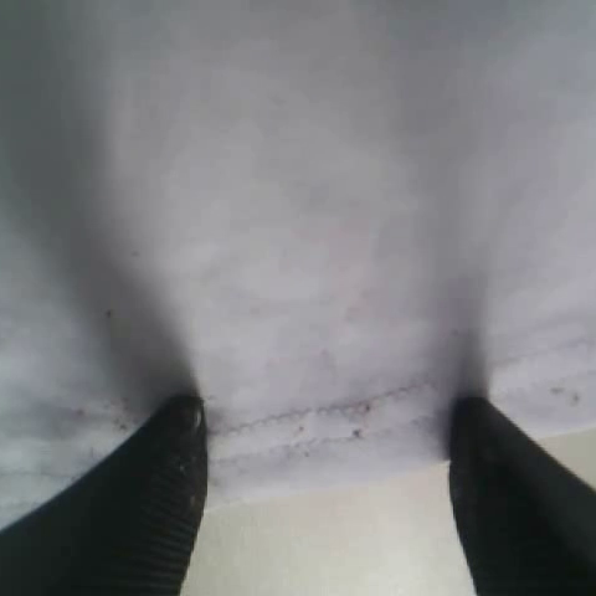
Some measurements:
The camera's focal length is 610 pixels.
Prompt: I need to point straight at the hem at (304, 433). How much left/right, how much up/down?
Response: Left 0.4 cm, up 0.1 cm

